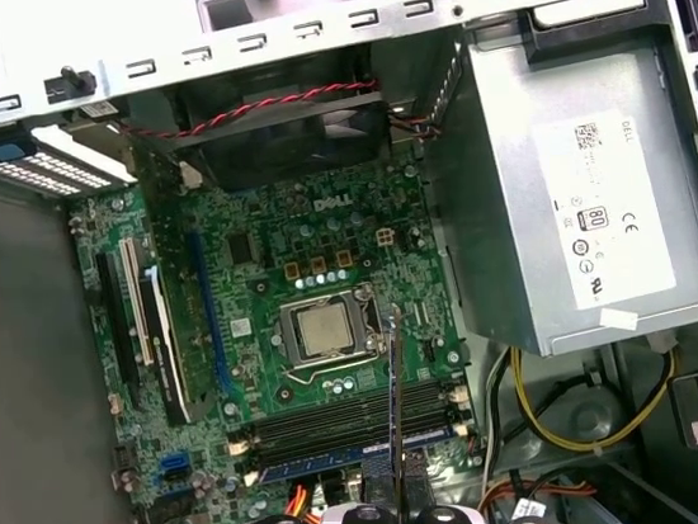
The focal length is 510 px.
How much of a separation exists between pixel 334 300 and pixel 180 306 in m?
0.100

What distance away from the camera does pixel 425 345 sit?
0.335 meters

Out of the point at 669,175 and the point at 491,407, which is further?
the point at 491,407

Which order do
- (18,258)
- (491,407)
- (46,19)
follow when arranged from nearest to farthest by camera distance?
(18,258) → (491,407) → (46,19)

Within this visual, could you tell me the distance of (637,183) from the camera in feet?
0.674

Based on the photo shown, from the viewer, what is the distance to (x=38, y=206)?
330 mm

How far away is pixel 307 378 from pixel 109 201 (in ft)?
0.607

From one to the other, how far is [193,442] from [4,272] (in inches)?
6.15

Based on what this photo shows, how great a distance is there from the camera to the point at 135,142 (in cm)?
28.3

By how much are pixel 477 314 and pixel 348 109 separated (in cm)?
15.5

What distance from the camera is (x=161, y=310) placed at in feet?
0.911

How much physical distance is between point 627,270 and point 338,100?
13.9 centimetres

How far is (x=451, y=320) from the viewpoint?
345 millimetres

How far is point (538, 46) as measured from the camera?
0.664 ft

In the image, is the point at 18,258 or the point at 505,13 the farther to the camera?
the point at 18,258

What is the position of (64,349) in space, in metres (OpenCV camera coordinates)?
(-0.179, 0.055, 0.318)

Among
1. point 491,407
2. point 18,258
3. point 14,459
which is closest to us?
point 14,459

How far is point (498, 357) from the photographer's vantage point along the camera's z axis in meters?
0.348

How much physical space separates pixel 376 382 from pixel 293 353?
0.196ft

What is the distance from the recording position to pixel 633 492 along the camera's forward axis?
11.35 inches

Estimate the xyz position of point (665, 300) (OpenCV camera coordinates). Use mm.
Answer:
(131, 16, 202)

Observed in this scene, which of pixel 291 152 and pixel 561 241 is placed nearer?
pixel 561 241

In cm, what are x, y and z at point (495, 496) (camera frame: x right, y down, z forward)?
(9.3, 14.9, 31.0)
